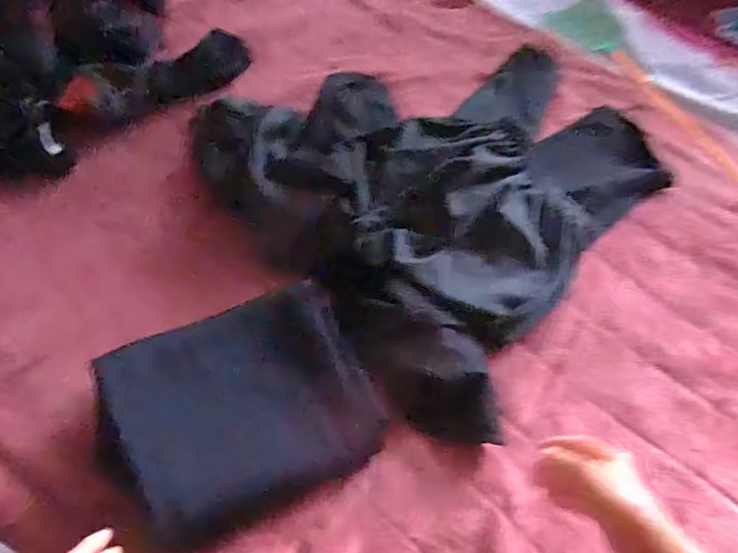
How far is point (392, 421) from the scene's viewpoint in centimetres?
61.5

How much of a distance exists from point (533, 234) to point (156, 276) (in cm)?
53.5

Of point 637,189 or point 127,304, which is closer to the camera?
point 127,304

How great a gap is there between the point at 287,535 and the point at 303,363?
0.620 feet

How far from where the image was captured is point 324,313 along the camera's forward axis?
0.643 m

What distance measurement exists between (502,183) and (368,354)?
32.0 cm

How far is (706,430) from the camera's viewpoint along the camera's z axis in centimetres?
65.2

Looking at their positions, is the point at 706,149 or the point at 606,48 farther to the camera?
the point at 606,48

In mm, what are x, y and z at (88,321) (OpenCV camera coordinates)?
(-366, 60, 657)

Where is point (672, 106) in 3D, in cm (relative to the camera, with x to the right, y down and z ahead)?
(55.8, -31.2, 95.9)

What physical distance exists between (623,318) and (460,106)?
0.434 m

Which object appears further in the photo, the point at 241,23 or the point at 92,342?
the point at 241,23

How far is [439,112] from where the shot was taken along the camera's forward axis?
884 mm

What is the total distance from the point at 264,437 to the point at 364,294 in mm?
212

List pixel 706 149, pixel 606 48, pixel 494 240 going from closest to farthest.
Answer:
1. pixel 494 240
2. pixel 706 149
3. pixel 606 48

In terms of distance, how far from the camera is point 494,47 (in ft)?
3.280

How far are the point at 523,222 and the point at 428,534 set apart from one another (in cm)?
42.5

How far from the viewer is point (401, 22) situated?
3.395 feet

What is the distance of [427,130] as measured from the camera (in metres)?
0.787

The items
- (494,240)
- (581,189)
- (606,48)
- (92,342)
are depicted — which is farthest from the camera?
(606,48)

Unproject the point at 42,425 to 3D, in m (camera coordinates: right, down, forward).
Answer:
(-0.378, 0.173, 0.581)

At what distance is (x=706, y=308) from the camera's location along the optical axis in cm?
76.5

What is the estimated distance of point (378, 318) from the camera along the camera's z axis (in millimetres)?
652
